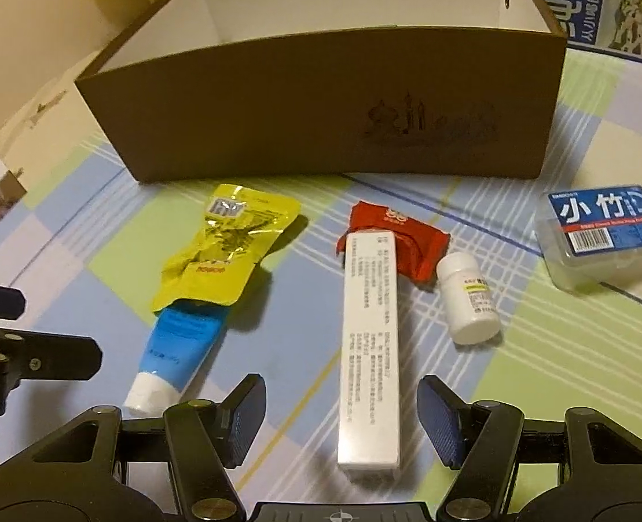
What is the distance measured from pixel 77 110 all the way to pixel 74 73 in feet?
1.271

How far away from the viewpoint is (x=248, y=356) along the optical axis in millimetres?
251

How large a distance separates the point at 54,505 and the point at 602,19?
1.784 feet

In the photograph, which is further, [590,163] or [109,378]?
[590,163]

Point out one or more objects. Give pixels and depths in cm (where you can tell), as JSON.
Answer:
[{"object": "red packet", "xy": [399, 239], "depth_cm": 25.5}, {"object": "clear floss case", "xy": [604, 236]}, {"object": "small white bottle", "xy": [468, 302], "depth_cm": 21.6}, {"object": "long white carton", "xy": [371, 343], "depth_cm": 19.9}, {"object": "blue tube", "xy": [173, 349], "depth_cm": 23.8}, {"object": "yellow pouch", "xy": [220, 250], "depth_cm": 27.6}]

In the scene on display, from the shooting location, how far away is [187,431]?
0.082 meters

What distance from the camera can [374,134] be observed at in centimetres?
28.6

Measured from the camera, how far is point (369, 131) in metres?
0.285

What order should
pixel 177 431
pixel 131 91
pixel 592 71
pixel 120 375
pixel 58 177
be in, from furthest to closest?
pixel 58 177 → pixel 592 71 → pixel 131 91 → pixel 120 375 → pixel 177 431

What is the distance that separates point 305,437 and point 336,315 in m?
0.076

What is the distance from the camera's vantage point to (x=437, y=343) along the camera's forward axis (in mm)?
234

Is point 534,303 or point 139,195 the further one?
point 139,195

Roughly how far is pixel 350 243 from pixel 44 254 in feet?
0.966

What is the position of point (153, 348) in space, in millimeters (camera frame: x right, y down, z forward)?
(-99, 50, 238)

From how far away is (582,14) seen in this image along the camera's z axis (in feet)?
1.141

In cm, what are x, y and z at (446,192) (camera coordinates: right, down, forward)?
(8.8, -4.9, 29.6)

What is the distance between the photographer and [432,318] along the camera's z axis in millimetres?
244

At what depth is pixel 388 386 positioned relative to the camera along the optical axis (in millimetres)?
185
